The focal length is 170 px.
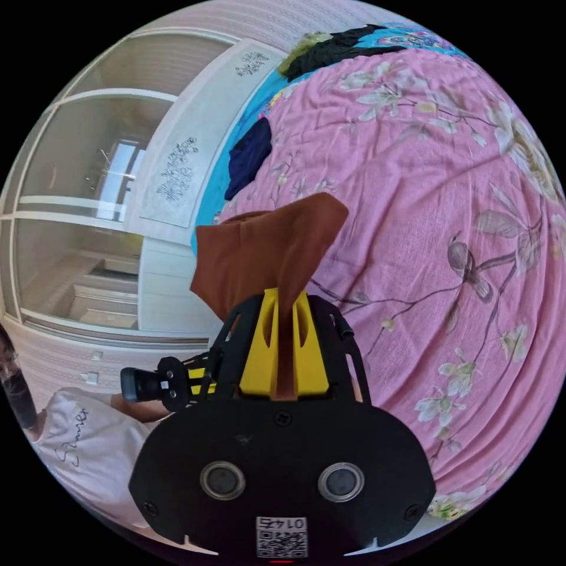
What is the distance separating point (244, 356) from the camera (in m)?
0.07

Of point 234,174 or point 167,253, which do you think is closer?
point 234,174

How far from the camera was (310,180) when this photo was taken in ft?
0.72

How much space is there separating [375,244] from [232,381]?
164mm

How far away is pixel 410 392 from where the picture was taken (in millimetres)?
104

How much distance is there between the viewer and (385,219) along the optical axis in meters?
0.14

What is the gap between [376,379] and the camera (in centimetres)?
13.0

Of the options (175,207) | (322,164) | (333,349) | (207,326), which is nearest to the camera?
(333,349)

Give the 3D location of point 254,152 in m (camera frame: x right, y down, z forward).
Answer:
(-0.085, -0.391, 0.377)

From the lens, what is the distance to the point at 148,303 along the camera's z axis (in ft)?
3.41

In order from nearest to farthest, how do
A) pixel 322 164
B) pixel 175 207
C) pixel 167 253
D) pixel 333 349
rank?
pixel 333 349
pixel 322 164
pixel 175 207
pixel 167 253

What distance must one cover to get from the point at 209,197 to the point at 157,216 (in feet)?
1.15

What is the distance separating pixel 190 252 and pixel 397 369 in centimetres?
130.6

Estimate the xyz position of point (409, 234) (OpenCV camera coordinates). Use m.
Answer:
(0.114, -0.051, 0.121)

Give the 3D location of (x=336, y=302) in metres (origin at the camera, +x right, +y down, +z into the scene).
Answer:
(0.057, 0.014, 0.176)

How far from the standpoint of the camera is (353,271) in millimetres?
164

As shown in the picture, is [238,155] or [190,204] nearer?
[238,155]

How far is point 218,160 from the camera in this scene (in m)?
0.76

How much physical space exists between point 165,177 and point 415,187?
1131 millimetres

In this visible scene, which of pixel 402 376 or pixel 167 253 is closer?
pixel 402 376

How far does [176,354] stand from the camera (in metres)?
1.24

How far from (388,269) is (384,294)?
0.078 feet

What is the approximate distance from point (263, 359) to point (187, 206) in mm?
1080
